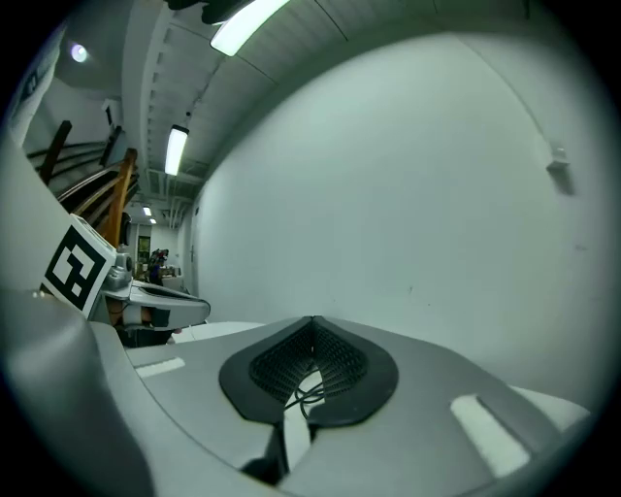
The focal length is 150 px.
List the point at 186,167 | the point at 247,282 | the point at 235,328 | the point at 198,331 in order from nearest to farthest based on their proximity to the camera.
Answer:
the point at 198,331 < the point at 235,328 < the point at 247,282 < the point at 186,167

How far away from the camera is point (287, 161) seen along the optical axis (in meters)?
0.688

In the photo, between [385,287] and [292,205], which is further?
[292,205]

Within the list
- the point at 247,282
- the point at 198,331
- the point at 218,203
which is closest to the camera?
the point at 198,331

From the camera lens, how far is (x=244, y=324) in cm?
56.3

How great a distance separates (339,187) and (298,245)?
28.1 centimetres

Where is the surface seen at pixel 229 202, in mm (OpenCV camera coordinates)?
(-736, -397, 1148)

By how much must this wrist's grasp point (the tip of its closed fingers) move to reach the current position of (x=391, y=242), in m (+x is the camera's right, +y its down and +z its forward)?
(0.230, -0.069, 0.288)

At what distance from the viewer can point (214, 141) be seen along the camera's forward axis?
156.2 cm

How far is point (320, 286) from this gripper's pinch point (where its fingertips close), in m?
0.441

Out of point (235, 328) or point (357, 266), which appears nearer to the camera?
point (357, 266)

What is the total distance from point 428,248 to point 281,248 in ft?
1.877

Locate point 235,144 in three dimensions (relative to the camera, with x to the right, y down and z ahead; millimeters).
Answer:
(-835, -1103, 1259)

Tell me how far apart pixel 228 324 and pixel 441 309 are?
77.5cm

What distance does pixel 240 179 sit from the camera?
1049 millimetres

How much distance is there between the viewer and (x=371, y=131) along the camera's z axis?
42.2cm

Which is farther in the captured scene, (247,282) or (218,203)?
(218,203)

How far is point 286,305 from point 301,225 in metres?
0.367

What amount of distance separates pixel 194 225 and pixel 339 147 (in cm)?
289.4

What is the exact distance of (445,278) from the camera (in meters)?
0.301

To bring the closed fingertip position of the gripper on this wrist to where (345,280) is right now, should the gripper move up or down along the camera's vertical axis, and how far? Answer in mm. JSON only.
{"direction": "down", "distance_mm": 55}

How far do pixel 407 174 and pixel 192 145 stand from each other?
2674mm

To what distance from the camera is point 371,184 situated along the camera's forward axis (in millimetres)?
432

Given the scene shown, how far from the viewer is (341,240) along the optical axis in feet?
1.626

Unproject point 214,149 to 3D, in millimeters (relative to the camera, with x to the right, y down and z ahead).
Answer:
(-1491, -1490, 1715)

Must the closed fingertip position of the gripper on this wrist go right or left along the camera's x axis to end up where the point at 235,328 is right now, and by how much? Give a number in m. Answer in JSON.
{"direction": "left", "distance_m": 0.318}

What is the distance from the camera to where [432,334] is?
302mm
